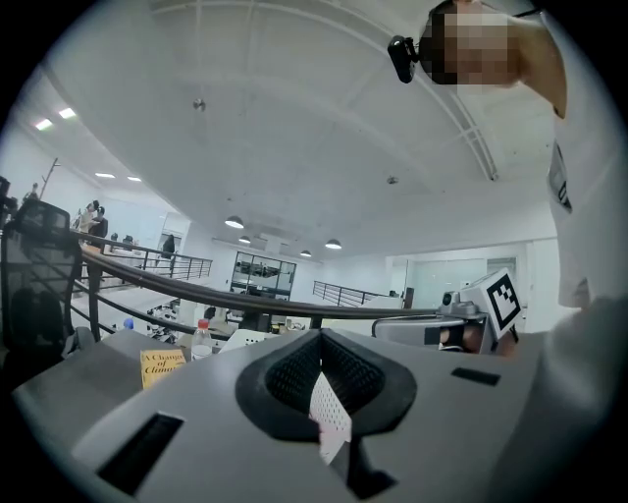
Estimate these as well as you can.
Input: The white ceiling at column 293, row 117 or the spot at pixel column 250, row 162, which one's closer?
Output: the white ceiling at column 293, row 117
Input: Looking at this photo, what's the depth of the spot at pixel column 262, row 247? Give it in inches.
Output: around 276 inches
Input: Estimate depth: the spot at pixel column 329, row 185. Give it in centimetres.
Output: around 334 centimetres
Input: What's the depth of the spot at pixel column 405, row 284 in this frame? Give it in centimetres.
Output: around 441 centimetres
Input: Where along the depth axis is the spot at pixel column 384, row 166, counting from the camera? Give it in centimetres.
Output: around 252 centimetres
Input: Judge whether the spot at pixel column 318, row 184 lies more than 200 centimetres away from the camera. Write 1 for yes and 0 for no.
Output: 1
